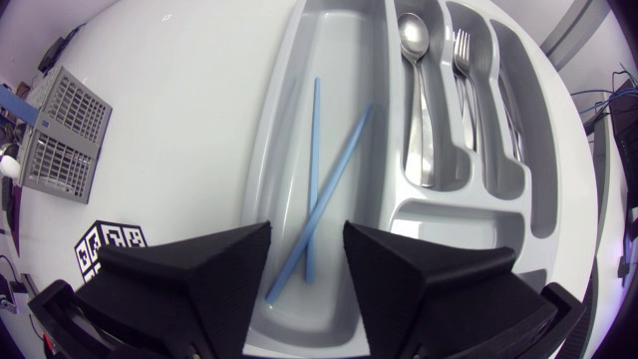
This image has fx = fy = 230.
[request] Verify: pixel (239, 37) has smaller depth from the camera than pixel (237, 296).
[reply] no
[request] Verify: pixel (210, 218) has smaller depth from the camera than pixel (333, 63).
[reply] yes
[request] Verify: the spoon seen at (417, 60) has smaller depth from the camera than pixel (133, 283).
[reply] no
